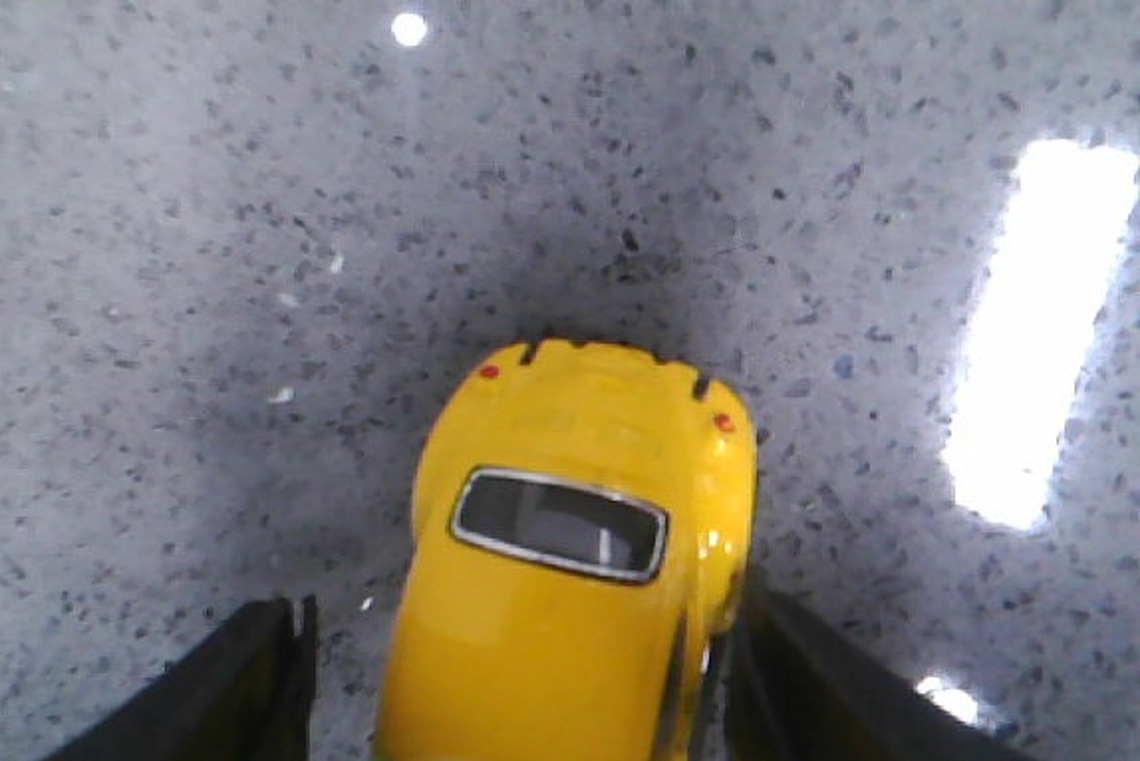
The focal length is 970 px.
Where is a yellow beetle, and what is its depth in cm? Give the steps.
Location: (586, 495)
Edges: (395, 633), (700, 687)
Span in pixels = √((700 - 395)² + (687 - 633)²) = 310 px
True span ≈ 3.6 cm
Depth = focal length · true span / span in pixels = 970 · 3.6 / 310 = 11.3 cm
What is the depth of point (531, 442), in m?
0.119
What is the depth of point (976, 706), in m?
0.139
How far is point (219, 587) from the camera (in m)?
0.171
